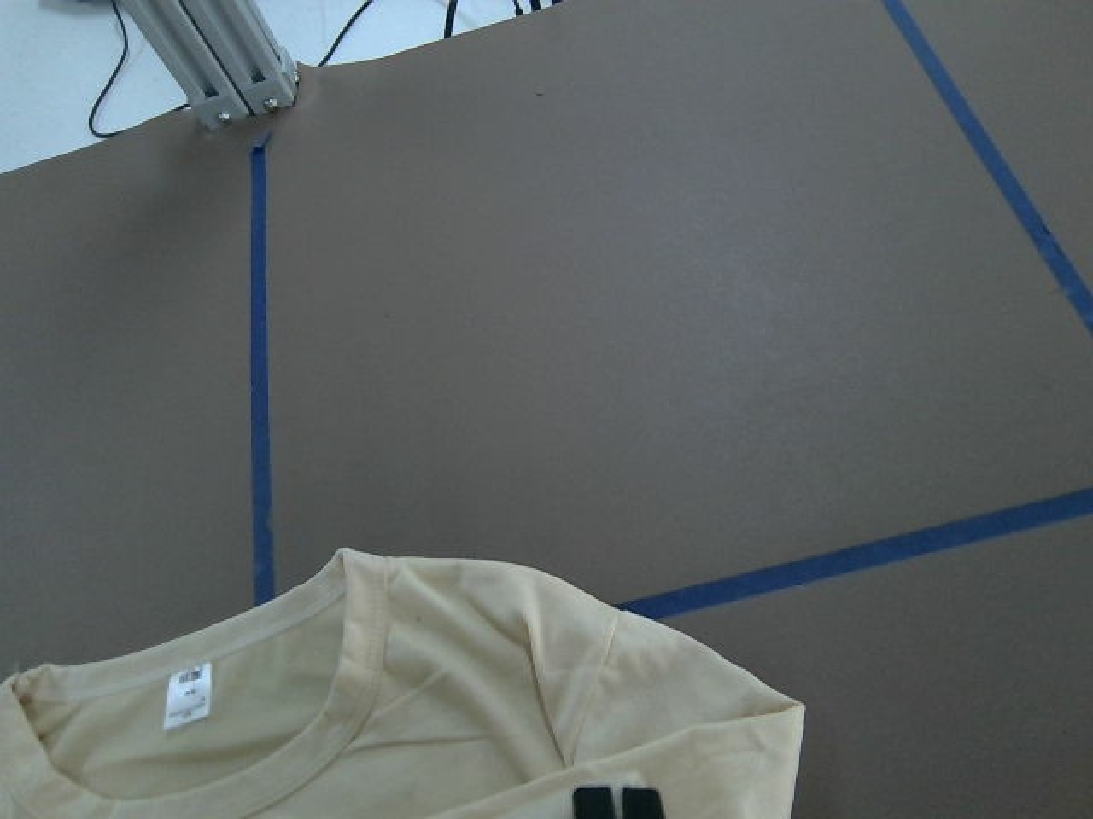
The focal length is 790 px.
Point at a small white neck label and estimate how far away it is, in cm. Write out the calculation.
Pixel: (192, 683)
Edges: (187, 667), (187, 722)
Apparent size = 722 - 667 = 55 px
True size: about 2.3 cm
Depth = focal length * true size / apparent size = 790 * 2.3 / 55 = 33.0 cm
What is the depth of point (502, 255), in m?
0.43
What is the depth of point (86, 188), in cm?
52.9
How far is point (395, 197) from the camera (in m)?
0.47
